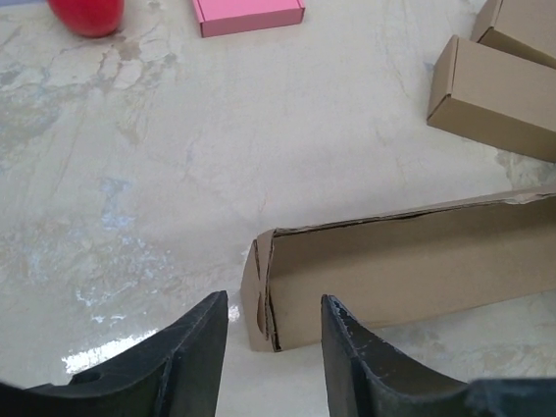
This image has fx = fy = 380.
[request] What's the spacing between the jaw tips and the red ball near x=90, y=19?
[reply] About 16.2 inches
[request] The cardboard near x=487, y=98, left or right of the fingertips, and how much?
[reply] Right by 9.1 inches
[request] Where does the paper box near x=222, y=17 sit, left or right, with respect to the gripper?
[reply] Left
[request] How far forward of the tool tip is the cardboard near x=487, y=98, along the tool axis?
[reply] About 12.8 inches
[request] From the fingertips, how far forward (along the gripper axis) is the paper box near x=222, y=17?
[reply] About 15.9 inches
